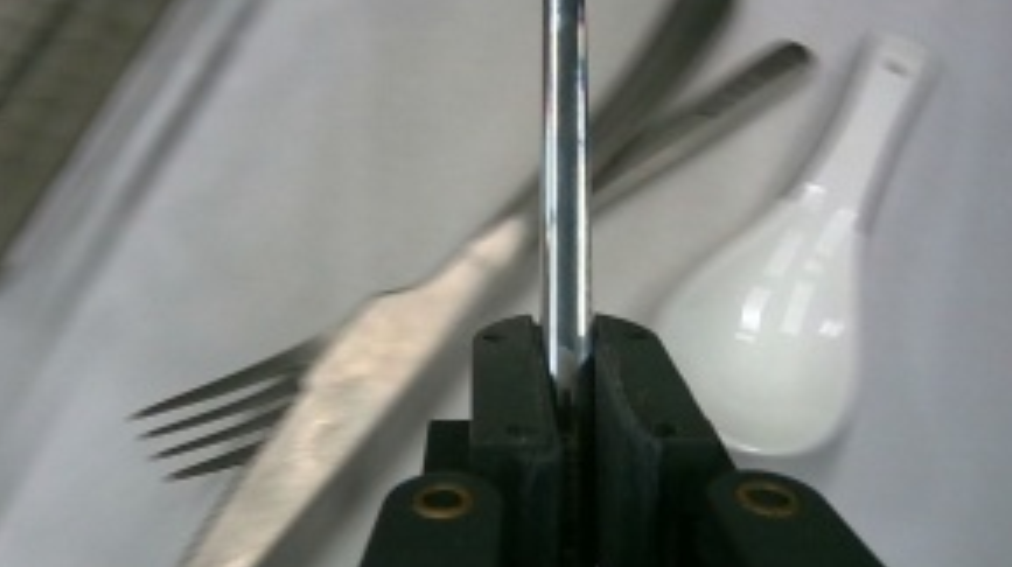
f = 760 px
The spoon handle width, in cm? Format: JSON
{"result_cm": 1.6}
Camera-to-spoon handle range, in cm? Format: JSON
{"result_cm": 19.0}
